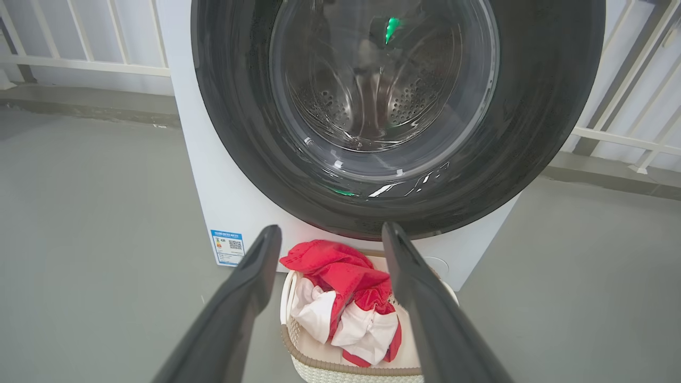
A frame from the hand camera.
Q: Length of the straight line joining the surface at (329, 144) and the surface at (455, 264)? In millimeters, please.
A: approx. 387 millimeters
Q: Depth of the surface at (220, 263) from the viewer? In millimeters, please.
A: approx. 612 millimeters
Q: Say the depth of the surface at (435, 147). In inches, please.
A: approx. 18.0 inches
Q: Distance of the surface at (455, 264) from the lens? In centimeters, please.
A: approx. 58.1 centimeters
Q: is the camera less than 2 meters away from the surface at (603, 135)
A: yes
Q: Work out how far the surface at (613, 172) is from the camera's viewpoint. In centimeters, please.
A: approx. 132.5 centimeters
